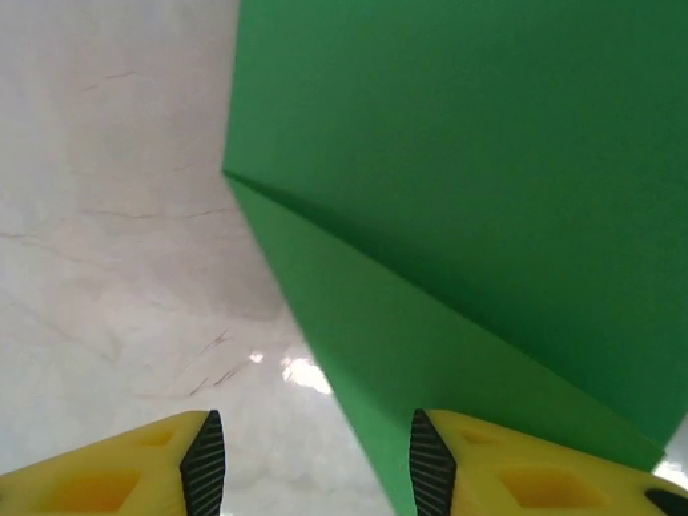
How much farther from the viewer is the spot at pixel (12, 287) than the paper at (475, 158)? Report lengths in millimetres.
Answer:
around 52 mm
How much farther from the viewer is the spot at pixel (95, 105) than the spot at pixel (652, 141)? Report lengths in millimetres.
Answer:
around 39 mm
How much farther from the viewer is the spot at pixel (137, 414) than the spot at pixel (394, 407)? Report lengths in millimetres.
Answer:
around 32 mm
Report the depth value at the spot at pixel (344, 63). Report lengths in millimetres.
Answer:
around 101 mm
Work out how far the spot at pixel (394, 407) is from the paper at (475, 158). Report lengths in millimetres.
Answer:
around 53 mm
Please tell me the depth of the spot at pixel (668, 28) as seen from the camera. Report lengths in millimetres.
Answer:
around 83 mm
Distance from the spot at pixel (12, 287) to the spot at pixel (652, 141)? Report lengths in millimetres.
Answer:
around 162 mm
